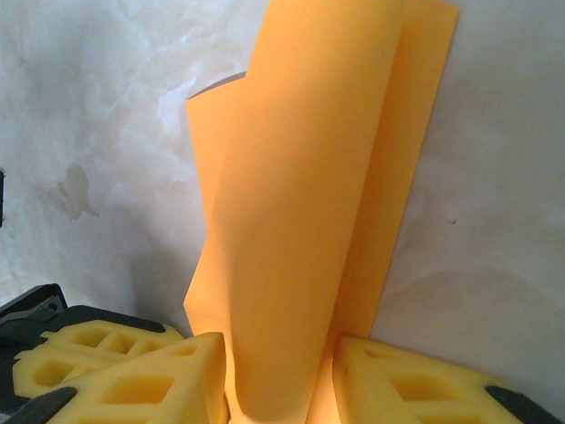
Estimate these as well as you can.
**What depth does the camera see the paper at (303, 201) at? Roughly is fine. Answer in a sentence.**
It's about 7 cm away.

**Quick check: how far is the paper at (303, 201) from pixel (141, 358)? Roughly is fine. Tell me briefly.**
Close to 5 cm.

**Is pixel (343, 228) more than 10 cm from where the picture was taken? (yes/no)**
no

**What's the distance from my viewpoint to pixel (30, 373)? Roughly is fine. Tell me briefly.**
Close to 11 cm.

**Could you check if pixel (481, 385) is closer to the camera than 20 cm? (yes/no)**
yes

